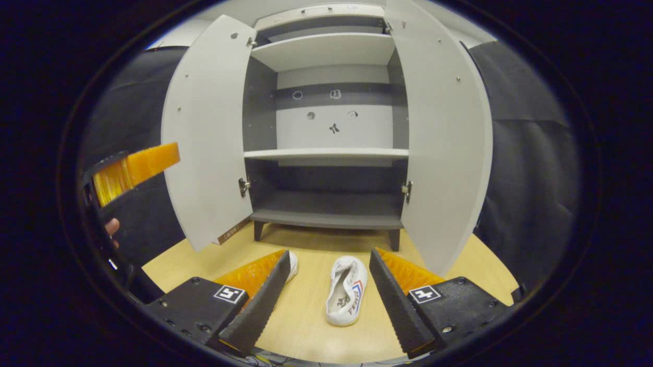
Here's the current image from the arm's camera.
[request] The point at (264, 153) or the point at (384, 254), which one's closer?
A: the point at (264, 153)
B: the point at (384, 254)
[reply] B
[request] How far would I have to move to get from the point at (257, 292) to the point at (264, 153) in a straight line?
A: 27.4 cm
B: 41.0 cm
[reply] B
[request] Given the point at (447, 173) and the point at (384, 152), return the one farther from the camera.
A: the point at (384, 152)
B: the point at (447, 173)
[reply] A
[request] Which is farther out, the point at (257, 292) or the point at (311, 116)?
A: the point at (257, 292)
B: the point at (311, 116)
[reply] B
